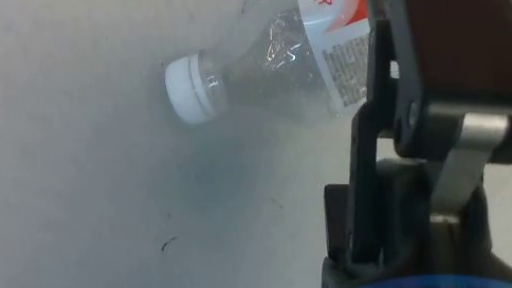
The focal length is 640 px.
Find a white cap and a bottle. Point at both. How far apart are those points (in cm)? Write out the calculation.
White cap: pixel (186, 88), depth ≈ 29.4 cm
Bottle: pixel (292, 60), depth ≈ 27.4 cm
Offset across the image ≈ 4.9 cm
Depth offset = 29.4 - 27.4 = 2.0 cm
Total distance = √(offset across the image² + depth offset²) = √(4.9² + 2.0²) = 5.3 cm
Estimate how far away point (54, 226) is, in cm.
40.0
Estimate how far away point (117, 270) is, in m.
0.425
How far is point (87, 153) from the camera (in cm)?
36.6
